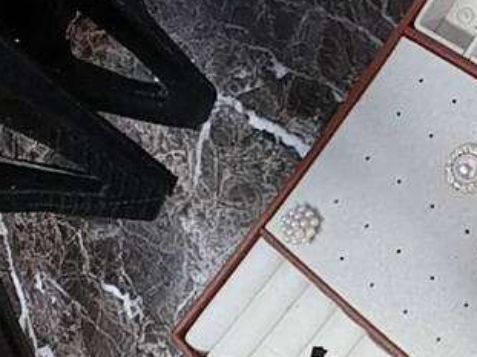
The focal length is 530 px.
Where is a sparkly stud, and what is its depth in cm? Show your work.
Location: (470, 160)
Edges: (470, 144), (470, 193)
Size in the image = 193 − 144 = 49 px
Actual size ≈ 1.6 cm
Depth = focal length × actual size / size in the image = 530 × 1.6 / 49 = 17.3 cm
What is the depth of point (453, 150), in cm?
16.6
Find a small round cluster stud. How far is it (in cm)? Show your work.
Location: (304, 221)
Edges: (302, 204), (302, 244)
Size in the image = 244 − 204 = 40 px
Actual size ≈ 1.4 cm
Depth = focal length × actual size / size in the image = 530 × 1.4 / 40 = 18.6 cm
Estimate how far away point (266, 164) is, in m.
0.225
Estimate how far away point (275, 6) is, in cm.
24.6
